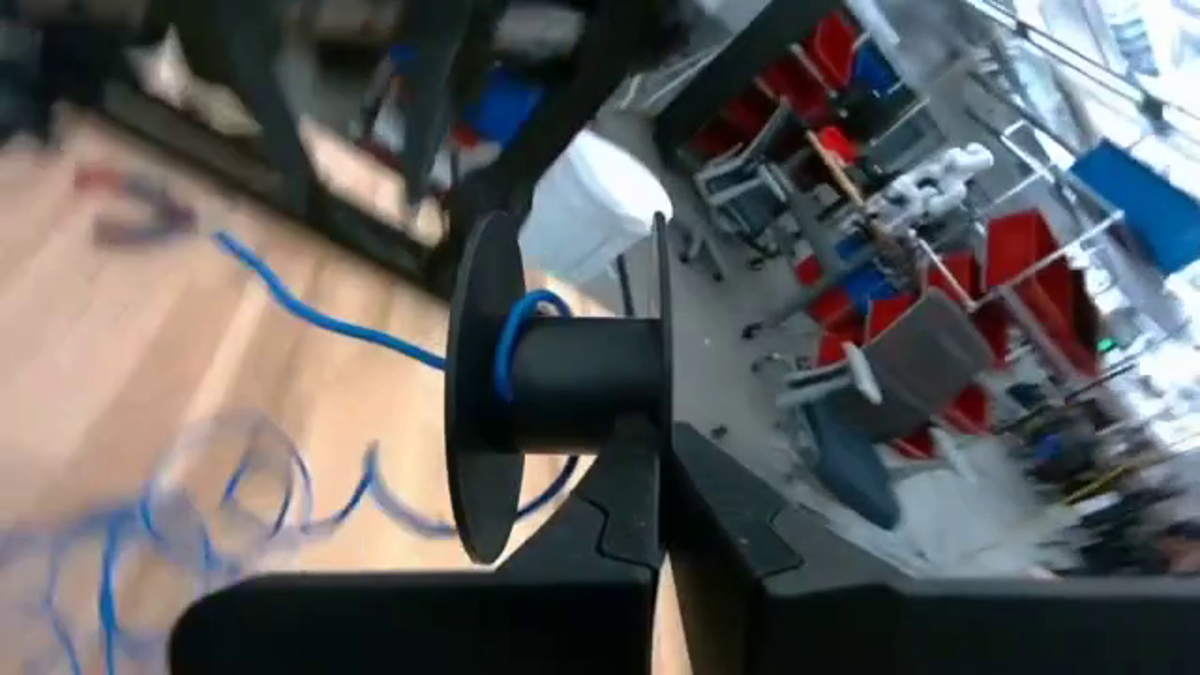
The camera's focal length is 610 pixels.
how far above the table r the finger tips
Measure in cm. approximately 39.6 centimeters
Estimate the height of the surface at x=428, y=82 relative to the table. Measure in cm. approximately 37.1 centimeters
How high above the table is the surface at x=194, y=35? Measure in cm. approximately 33.7 centimeters
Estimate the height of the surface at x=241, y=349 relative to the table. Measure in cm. approximately 0.0 centimeters
